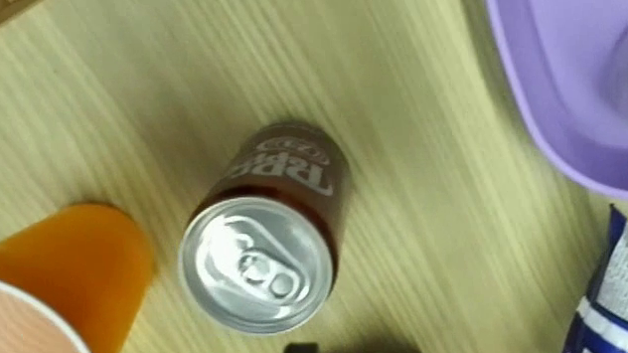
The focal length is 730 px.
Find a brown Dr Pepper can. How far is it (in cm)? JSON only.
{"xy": [264, 228], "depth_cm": 24.9}
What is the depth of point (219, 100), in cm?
33.5
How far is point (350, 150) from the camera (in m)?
0.34
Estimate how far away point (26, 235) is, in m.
0.31
